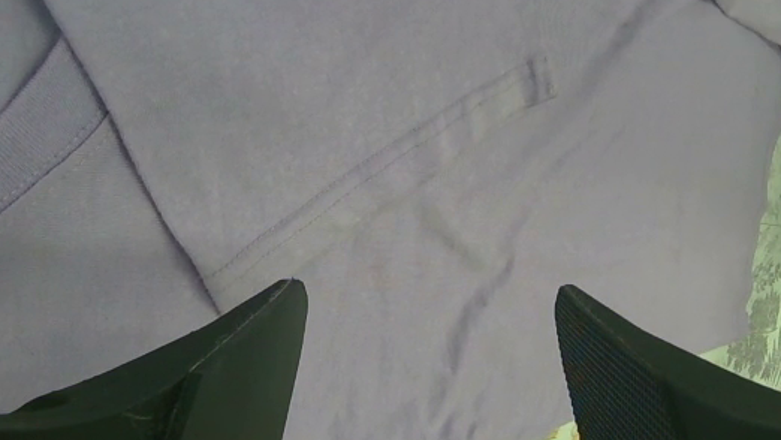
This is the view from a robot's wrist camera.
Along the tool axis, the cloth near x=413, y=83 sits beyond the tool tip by 11 cm.
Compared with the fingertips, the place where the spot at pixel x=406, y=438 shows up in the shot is lower.
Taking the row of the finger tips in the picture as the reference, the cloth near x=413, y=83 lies above it.
